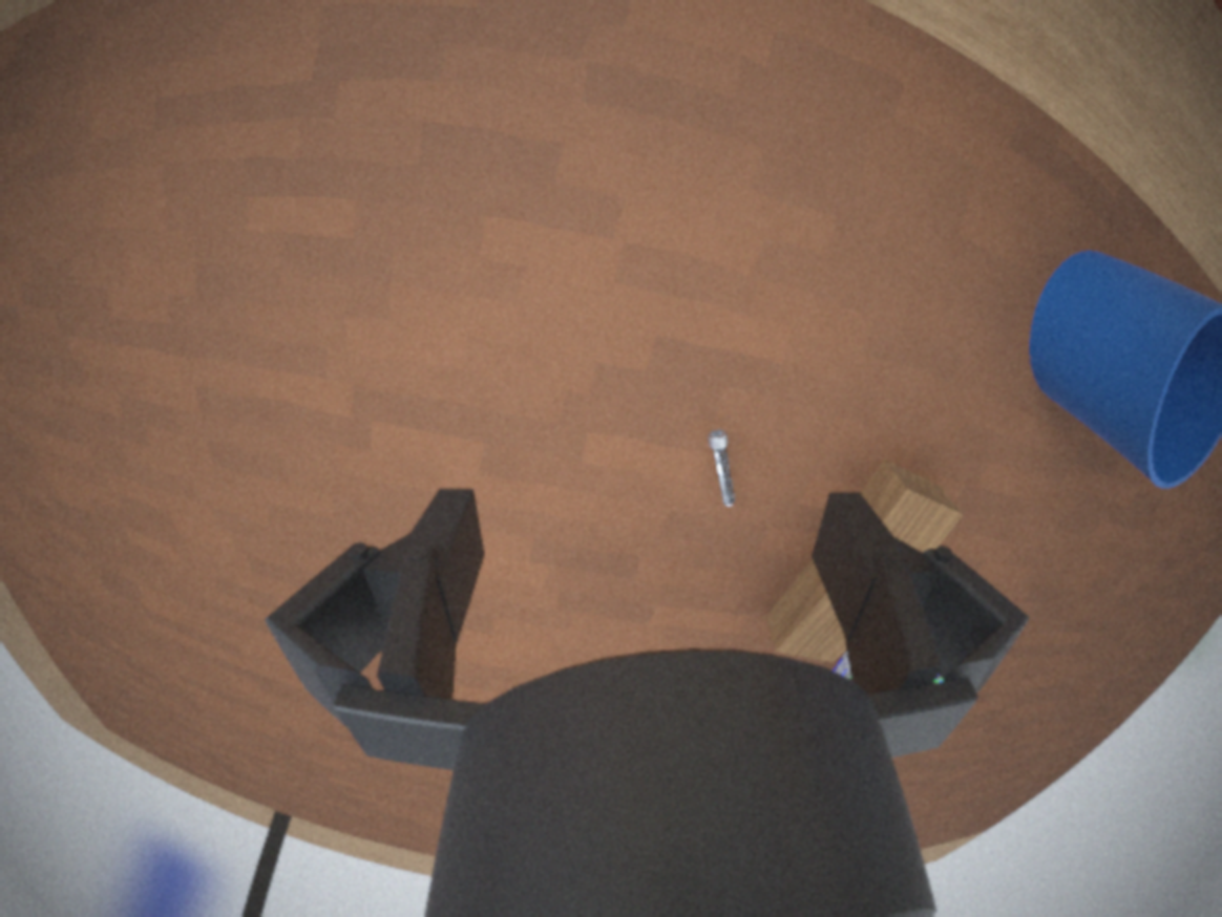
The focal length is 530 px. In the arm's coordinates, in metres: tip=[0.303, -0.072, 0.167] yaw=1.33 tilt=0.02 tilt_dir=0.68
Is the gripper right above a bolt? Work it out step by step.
Bolt: pixel (722, 463)
Where the gripper would land: (637, 382)
Error right in the picture ≈ 0.041 m
Error up in the picture ≈ -0.036 m
Picture right, in the arm's axes = (cos(yaw), sin(yaw)) = (cos(1.33), sin(1.33)) = (0.238, 0.971)
Picture up, in the arm's axes = (-sin(yaw), cos(yaw)) = (-0.971, 0.238)
Move = error right × picture right + error up × picture up = 0.041 × (0.238, 0.971) + (-0.036) × (-0.971, 0.238) = (0.045, 0.031) m
Goal = tip + move = (0.303, -0.072) + (0.045, 0.031) = (0.348, -0.041) m
Length of the move = √(0.045² + 0.031²) = 0.055 m
Lined up (within 0.02 m)? 0.055 ≥ 0.02, so no
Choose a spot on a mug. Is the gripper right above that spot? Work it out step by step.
Mug: pixel (1129, 360)
Where the gripper would land: (637, 382)
Error right in the picture ≈ 0.203 m
Error up in the picture ≈ 0.052 m
Picture right, in the arm's axes = (cos(yaw), sin(yaw)) = (cos(1.33), sin(1.33)) = (0.238, 0.971)
Picture up, in the arm's axes = (-sin(yaw), cos(yaw)) = (-0.971, 0.238)
Move = error right × picture right + error up × picture up = 0.203 × (0.238, 0.971) + 0.052 × (-0.971, 0.238) = (-0.002, 0.209) m
Goal = tip + move = (0.303, -0.072) + (-0.002, 0.209) = (0.301, 0.137) m
Length of the move = √((-0.002)² + 0.209²) = 0.209 m
Lined up (within 0.02 m)? 0.209 ≥ 0.02, so no
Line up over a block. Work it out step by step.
Block: pixel (907, 518)
Where the gripper would land: (637, 382)
Error right in the picture ≈ 0.135 m
Error up in the picture ≈ -0.055 m
Picture right, in the arm's axes = (cos(yaw), sin(yaw)) = (cos(1.33), sin(1.33)) = (0.238, 0.971)
Picture up, in the arm's axes = (-sin(yaw), cos(yaw)) = (-0.971, 0.238)
Move = error right × picture right + error up × picture up = 0.135 × (0.238, 0.971) + (-0.055) × (-0.971, 0.238) = (0.086, 0.118) m
Goal = tip + move = (0.303, -0.072) + (0.086, 0.118) = (0.389, 0.046) m
Length of the move = √(0.086² + 0.118²) = 0.146 m
Already lined up (within 0.02 m)? 0.146 ≥ 0.02, so no
